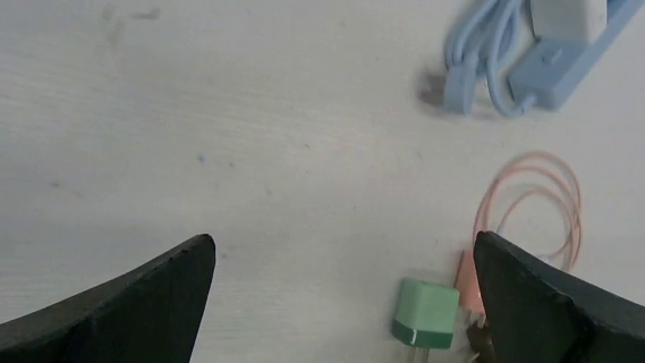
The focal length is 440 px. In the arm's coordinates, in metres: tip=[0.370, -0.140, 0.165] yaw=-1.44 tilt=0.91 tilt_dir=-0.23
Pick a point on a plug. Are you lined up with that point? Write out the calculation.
Plug: pixel (424, 320)
Going straight down, the gripper lands at: (254, 199)
Gap right in the image ≈ 0.116 m
Gap up in the image ≈ -0.089 m
Image right, in the arm's axes = (cos(yaw), sin(yaw)) = (cos(-1.44), sin(-1.44)) = (0.130, -0.991)
Image up, in the arm's axes = (-sin(yaw), cos(yaw)) = (0.991, 0.130)
Move = gap right · image right + gap up · image up = 0.116 · (0.130, -0.991) + (-0.089) · (0.991, 0.130) = (-0.073, -0.127) m
Target = tip + move = (0.370, -0.140) + (-0.073, -0.127) = (0.297, -0.267) m
Distance to move = √((-0.073)² + (-0.127)²) = 0.146 m
Lined up (within 0.02 m)? 0.146 ≥ 0.02, so no
